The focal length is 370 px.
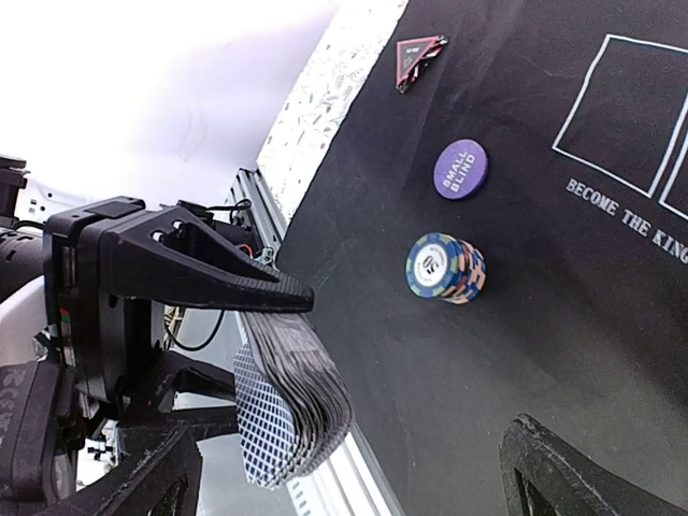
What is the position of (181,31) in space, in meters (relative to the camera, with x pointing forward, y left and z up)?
(0.496, 0.278, 0.378)

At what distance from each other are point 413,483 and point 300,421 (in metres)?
0.170

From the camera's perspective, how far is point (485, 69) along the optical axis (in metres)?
0.250

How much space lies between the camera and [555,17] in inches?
7.87

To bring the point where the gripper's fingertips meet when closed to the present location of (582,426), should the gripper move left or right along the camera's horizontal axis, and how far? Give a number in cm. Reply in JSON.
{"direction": "right", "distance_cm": 12.1}

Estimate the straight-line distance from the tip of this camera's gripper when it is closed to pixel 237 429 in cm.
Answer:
7.0

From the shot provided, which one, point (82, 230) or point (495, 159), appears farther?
point (495, 159)

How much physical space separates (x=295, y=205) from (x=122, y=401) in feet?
1.148

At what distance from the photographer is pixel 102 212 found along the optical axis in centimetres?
11.9

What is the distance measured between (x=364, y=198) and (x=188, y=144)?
446 mm

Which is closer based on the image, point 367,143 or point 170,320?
point 367,143

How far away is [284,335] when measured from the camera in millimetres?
119

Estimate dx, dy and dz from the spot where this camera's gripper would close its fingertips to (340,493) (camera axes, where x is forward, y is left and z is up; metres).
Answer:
(0.183, 0.006, -0.156)

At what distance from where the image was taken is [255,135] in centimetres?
66.4

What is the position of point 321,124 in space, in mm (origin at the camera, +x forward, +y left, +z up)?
(451, 31, 170)

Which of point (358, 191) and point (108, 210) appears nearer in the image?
point (108, 210)

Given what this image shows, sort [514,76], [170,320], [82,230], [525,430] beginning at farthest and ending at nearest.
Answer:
[170,320]
[514,76]
[82,230]
[525,430]

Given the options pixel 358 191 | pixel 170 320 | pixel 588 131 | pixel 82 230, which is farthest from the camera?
pixel 170 320

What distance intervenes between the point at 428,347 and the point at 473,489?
0.337 ft

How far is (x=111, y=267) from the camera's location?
10.2cm

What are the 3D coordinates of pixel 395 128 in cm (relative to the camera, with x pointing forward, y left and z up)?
(32.9, -4.6, 12.0)

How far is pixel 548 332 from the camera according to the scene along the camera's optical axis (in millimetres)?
179

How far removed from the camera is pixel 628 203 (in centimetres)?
15.3

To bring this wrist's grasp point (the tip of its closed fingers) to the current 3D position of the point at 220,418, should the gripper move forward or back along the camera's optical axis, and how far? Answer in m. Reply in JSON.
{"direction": "forward", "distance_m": 0.045}

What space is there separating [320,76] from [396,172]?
0.276m

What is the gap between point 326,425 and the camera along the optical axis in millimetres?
112

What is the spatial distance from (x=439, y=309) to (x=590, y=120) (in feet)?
0.525
